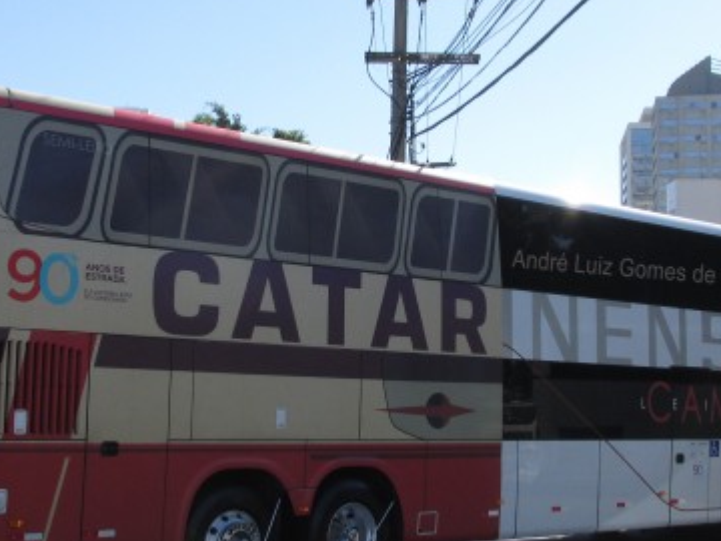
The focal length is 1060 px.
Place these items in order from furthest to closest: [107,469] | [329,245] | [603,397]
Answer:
1. [603,397]
2. [329,245]
3. [107,469]

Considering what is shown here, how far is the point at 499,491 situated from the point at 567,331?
196 cm

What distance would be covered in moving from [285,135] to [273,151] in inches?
815

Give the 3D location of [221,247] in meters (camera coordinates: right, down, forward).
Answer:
(-1.16, -0.19, 8.82)

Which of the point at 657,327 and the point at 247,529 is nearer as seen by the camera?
the point at 247,529

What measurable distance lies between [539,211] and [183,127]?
4.32 meters

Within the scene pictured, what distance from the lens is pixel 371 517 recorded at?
32.1 ft

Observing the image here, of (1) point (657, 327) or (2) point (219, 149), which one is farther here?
(1) point (657, 327)

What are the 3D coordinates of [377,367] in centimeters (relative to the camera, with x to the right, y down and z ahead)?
(16, 90, 983)

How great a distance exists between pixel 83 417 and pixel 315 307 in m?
2.35

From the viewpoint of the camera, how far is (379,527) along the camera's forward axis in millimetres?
9844

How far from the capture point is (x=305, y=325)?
9311 millimetres

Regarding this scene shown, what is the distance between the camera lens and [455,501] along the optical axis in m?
10.3

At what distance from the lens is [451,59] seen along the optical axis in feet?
67.1

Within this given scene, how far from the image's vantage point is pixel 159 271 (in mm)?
8435

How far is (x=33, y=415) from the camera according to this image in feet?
25.4

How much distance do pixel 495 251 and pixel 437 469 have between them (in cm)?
231

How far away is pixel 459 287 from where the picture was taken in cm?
1054

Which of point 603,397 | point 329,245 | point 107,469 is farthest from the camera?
point 603,397

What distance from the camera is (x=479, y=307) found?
421 inches

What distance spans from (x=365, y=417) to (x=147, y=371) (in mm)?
2277

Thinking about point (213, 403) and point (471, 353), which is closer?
point (213, 403)

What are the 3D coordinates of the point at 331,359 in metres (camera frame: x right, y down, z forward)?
(-0.26, 0.80, 9.50)
